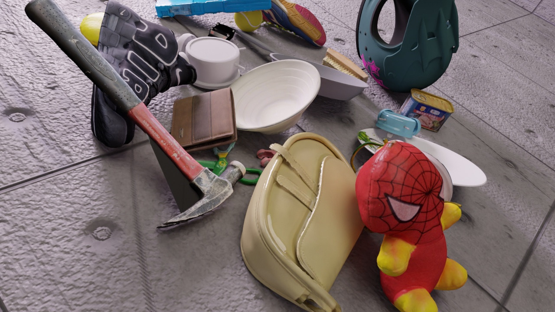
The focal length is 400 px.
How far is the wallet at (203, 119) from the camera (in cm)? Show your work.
Opposite edges: (171, 129), (235, 115)
Real size ≈ 10.1 cm
Size in the image = √((235 − 171)² + (129 − 115)²) = 66 px
Depth = focal length × real size / size in the image = 400 × 10.1 / 66 = 61.2 cm
